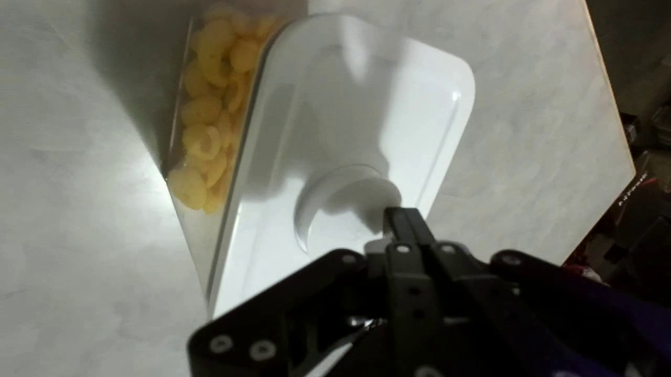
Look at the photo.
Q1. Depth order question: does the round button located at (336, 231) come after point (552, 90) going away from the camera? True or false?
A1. false

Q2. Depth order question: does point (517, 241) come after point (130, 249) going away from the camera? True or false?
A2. true

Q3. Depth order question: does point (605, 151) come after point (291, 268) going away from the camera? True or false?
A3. true

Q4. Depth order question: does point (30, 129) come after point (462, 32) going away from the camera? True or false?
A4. false

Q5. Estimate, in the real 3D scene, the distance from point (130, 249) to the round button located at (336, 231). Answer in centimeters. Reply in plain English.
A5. Around 21.6 cm.

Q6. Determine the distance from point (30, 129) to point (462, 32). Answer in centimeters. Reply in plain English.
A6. Best guess: 35.9 cm.

